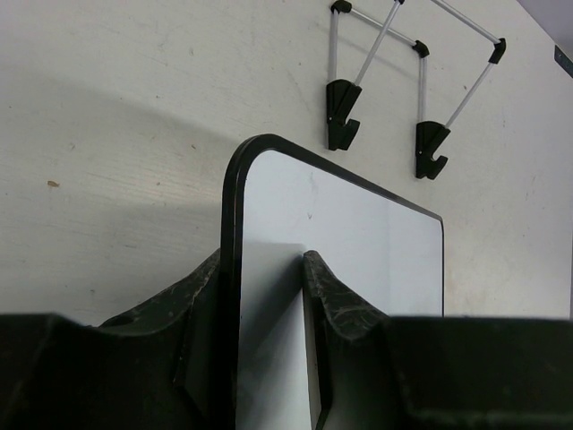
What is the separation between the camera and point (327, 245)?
0.171 meters

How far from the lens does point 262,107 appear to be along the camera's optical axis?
0.331 meters

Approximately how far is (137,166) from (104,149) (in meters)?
0.026

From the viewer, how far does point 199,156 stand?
0.975ft

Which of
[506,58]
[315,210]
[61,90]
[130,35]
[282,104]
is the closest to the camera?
[315,210]

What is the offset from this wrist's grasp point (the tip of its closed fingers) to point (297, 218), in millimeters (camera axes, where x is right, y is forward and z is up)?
(13, 5, 17)

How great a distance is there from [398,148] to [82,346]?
435 millimetres

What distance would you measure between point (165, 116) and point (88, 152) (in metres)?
0.065

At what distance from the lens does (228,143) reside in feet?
1.022

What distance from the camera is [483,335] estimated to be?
0.033 m

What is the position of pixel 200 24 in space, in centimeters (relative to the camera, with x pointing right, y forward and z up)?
(-6.9, 30.2, 16.8)

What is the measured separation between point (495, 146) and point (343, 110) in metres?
0.334

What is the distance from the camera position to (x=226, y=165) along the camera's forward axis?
0.309 m

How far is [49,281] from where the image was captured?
0.784 ft

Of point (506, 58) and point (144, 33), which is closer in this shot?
point (144, 33)

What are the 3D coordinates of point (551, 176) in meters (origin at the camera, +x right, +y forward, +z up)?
(0.506, 0.645, 0.077)

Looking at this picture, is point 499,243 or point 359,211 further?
point 499,243

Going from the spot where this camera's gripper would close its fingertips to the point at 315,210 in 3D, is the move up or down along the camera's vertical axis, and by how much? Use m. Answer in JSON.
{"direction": "up", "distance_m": 0.021}

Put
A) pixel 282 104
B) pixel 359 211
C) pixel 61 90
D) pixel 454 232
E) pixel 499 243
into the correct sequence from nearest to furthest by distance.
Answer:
pixel 359 211 → pixel 61 90 → pixel 282 104 → pixel 454 232 → pixel 499 243

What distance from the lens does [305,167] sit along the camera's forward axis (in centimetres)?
16.2

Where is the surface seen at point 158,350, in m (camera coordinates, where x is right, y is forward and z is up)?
(-0.017, 0.050, -0.019)

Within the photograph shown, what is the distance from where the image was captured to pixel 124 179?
0.266 meters

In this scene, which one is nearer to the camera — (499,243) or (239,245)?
(239,245)

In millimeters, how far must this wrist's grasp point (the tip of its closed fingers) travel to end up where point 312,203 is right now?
35

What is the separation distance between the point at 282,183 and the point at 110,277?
0.178m

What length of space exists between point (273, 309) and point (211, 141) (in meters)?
0.201

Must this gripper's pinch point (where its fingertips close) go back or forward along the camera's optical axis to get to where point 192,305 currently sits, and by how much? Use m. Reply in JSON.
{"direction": "back", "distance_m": 0.063}
